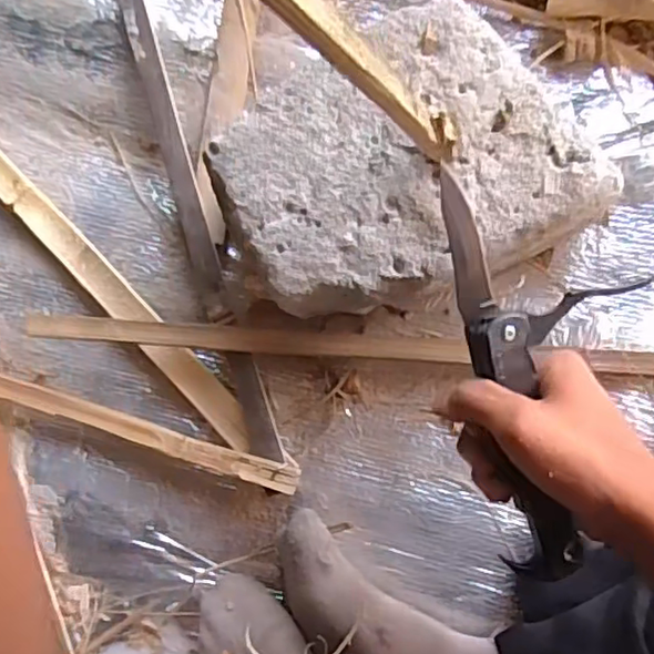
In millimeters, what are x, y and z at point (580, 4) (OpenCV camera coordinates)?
(169, -204, 490)

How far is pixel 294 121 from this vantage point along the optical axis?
0.431 metres

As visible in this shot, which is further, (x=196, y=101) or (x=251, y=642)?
(x=196, y=101)

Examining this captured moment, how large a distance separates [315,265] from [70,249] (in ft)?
0.702

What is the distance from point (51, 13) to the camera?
0.568 m

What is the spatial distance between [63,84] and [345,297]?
0.293 m

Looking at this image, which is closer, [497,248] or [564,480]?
[564,480]

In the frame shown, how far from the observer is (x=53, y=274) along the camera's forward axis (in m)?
0.545

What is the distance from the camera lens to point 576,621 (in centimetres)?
40.9

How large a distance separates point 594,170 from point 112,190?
13.64 inches

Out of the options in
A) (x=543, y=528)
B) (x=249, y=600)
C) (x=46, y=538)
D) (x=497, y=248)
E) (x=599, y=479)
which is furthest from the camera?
(x=46, y=538)

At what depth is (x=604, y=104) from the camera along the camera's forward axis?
1.625 feet

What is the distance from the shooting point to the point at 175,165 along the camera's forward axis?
0.521m

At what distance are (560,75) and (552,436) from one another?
30.6 cm

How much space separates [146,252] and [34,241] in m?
0.084

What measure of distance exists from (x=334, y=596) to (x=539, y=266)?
0.874ft

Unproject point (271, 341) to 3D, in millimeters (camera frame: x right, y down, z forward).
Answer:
(-38, 16, 491)

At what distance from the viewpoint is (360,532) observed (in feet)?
1.541

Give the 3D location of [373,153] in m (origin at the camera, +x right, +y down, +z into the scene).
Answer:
(0.028, -0.095, 0.422)

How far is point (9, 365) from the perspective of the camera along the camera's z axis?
1.800 ft

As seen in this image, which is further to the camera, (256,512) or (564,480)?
(256,512)

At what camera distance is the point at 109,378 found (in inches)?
21.12

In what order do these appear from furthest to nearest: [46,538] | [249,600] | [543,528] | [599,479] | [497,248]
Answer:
1. [46,538]
2. [249,600]
3. [497,248]
4. [543,528]
5. [599,479]
